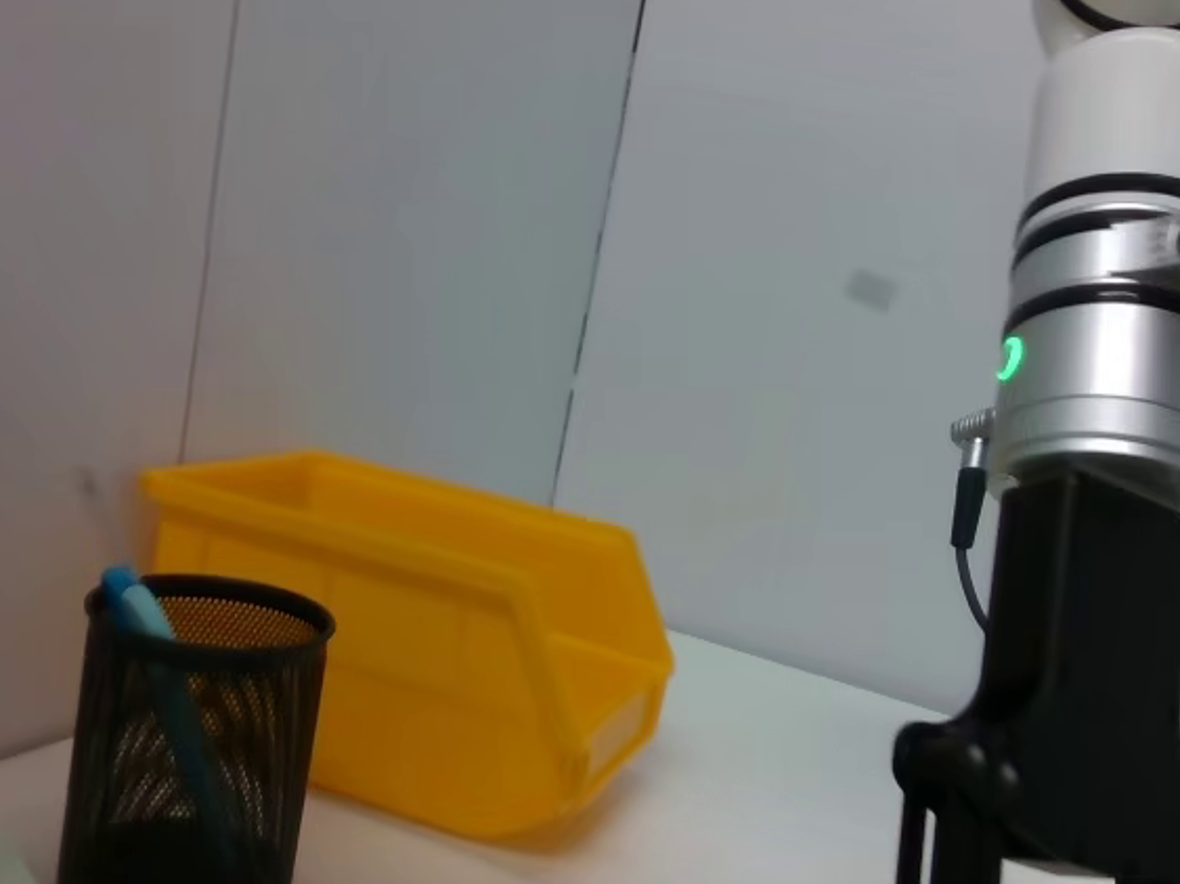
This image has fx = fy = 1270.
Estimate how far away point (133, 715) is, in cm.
40.3
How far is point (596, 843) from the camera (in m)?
0.553
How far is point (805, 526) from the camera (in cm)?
88.4
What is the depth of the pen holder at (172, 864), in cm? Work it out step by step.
Physical span ≈ 7.5 cm
Edge pixels: (75, 750), (306, 774)
Span in the image = √((306 − 75)² + (774 − 750)²) = 232 px
Distance = focal length × physical span / span in the image = 1270 × 7.5 / 232 = 41.1 cm
